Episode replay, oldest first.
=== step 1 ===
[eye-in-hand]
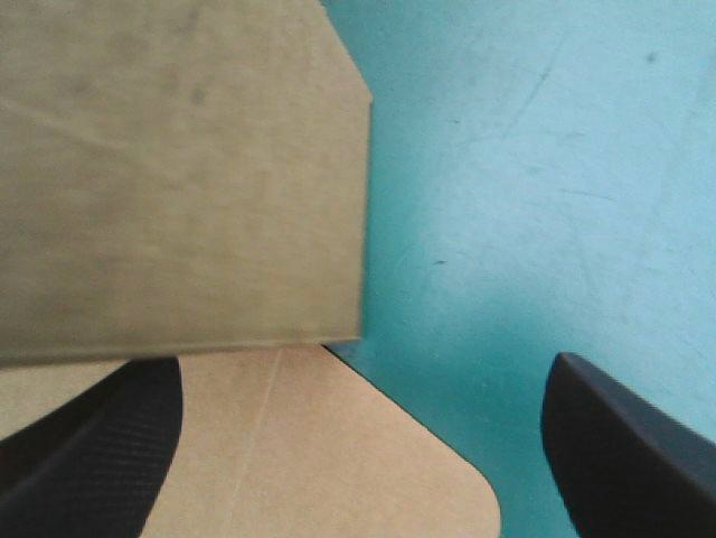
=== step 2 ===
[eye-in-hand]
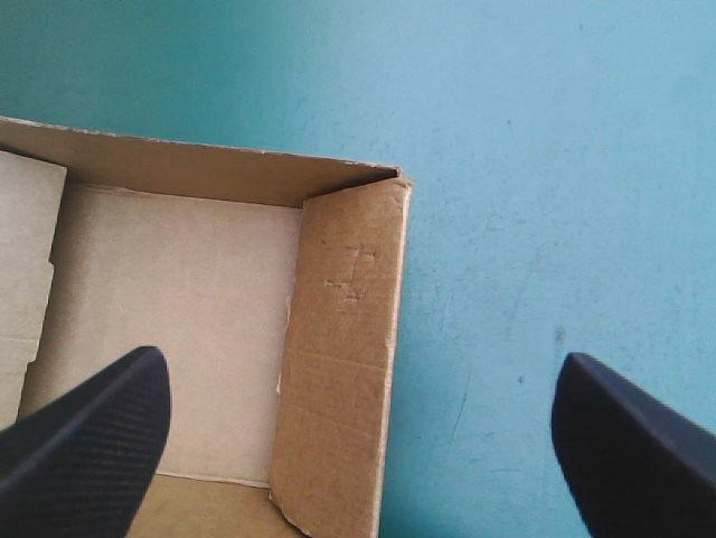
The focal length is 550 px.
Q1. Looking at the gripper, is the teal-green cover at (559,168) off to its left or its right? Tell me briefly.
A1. Compared with the jaws, the teal-green cover at (559,168) is off to the right.

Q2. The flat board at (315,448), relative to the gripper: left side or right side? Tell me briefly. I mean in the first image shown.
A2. With the gripper as reference, the flat board at (315,448) sits to the left.

